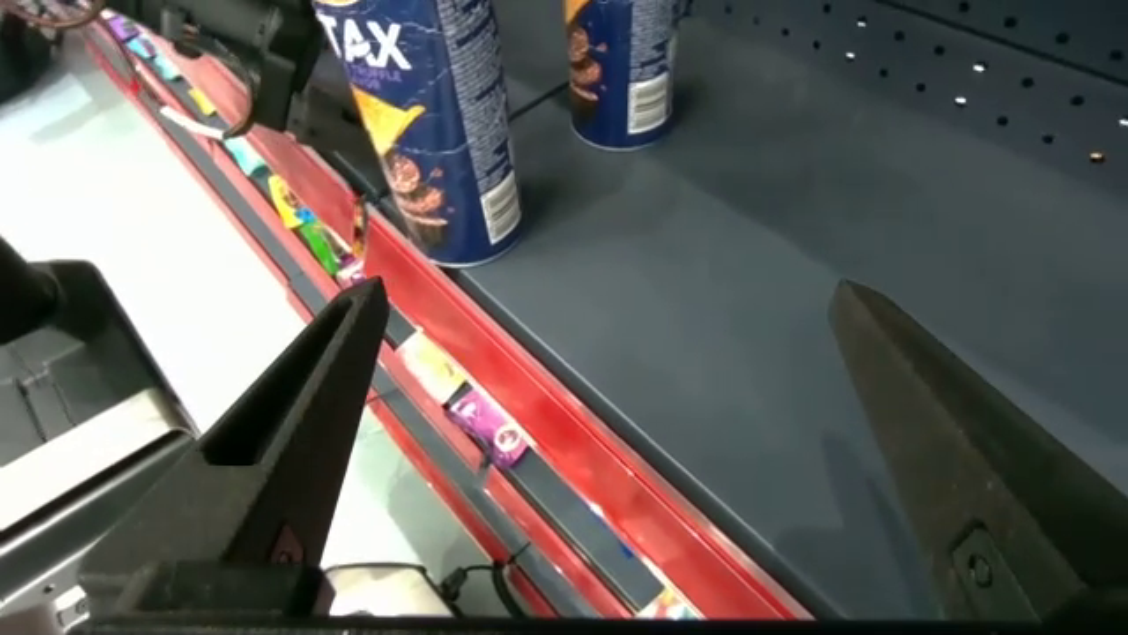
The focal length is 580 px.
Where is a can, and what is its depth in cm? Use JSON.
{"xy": [621, 29], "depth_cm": 28.4}
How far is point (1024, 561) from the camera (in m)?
0.070
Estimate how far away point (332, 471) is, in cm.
9.5
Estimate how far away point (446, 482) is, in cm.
107.3
